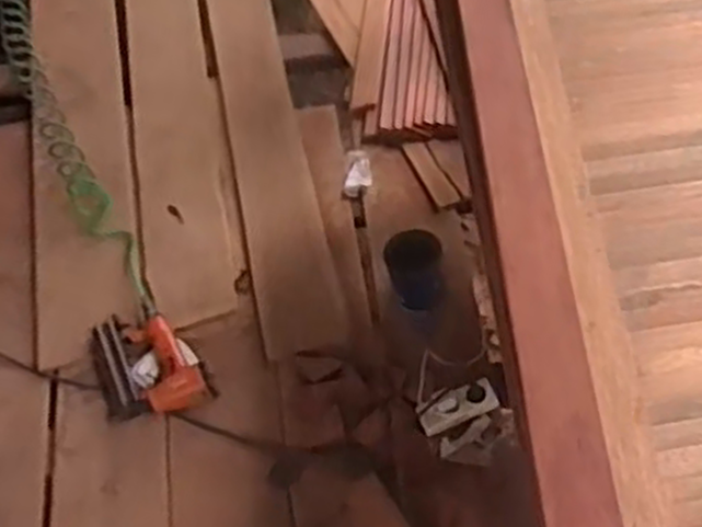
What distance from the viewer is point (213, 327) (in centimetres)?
172.9

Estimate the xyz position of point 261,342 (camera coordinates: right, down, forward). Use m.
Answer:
(-0.156, 0.151, 1.701)

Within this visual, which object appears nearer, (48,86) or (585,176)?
(585,176)

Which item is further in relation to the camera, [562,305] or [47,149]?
[47,149]

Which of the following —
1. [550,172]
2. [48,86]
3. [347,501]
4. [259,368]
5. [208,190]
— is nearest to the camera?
[550,172]

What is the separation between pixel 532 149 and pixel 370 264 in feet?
2.900

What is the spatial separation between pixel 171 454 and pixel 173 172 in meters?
0.668

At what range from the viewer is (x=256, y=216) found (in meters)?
1.889

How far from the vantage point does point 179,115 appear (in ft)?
7.063

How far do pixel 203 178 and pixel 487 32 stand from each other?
1041mm

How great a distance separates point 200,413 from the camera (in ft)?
5.391

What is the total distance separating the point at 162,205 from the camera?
1.945 m

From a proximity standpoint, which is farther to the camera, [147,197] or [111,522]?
[147,197]

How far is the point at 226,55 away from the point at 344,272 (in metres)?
0.718

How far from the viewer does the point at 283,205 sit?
1897mm

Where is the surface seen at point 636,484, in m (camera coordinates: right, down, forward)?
(0.238, 0.186, 0.684)

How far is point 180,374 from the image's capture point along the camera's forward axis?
1679 mm

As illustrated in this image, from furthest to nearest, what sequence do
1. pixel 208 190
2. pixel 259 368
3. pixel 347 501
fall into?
pixel 208 190 → pixel 259 368 → pixel 347 501

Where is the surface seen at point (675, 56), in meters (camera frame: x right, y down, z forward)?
(0.388, -0.253, 1.006)

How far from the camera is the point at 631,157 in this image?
919mm

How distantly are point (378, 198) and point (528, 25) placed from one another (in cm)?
83.0

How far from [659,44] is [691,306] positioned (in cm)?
39.3

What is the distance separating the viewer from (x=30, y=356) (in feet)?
5.965
